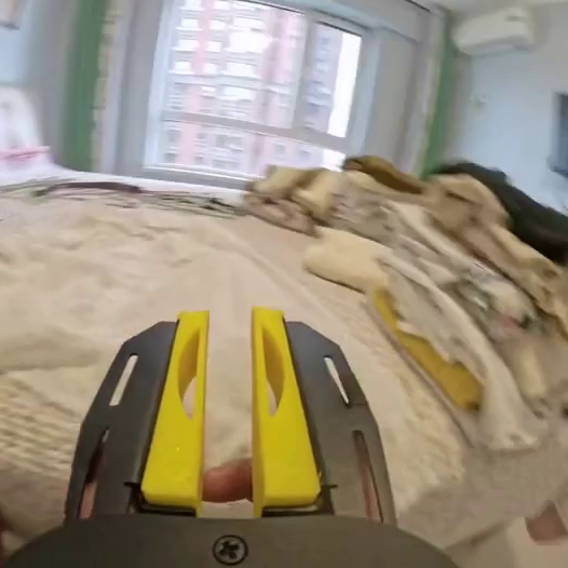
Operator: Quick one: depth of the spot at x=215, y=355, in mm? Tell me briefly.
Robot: I'd say 331 mm.
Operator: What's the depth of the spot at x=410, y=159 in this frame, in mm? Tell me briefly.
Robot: 2763 mm.
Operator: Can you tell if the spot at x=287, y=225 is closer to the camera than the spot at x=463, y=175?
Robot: no
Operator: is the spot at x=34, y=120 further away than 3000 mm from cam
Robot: no
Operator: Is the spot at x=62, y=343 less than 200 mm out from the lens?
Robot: no
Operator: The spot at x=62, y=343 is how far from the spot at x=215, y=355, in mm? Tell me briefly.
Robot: About 175 mm.
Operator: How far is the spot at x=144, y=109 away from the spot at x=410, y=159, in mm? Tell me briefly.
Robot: My estimate is 2484 mm.
